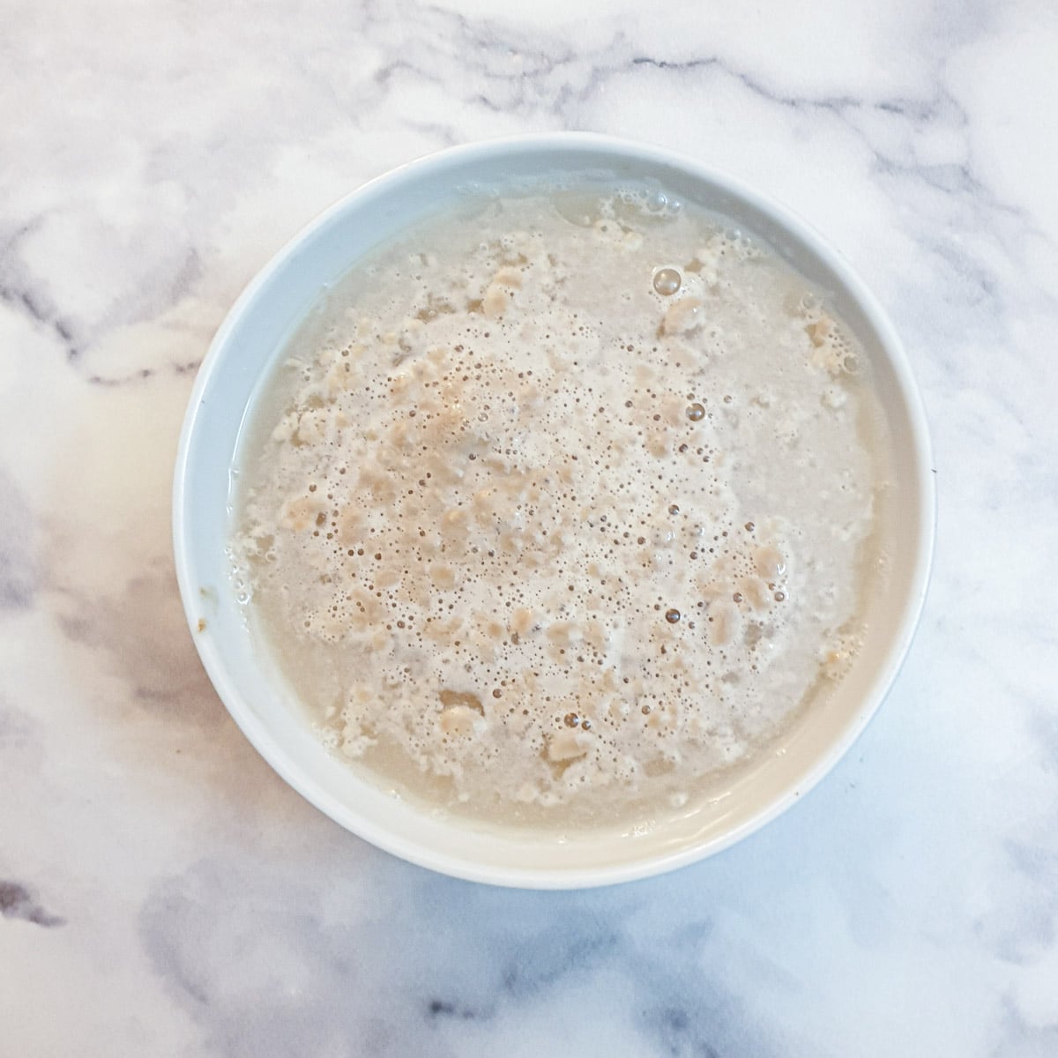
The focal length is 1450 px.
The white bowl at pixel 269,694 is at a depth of 30.9 centimetres.
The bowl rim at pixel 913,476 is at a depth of 29.5 centimetres.
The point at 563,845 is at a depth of 30.4 centimetres.
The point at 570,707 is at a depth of 30.5 centimetres.
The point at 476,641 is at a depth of 30.5 centimetres.
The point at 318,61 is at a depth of 33.8 centimetres.
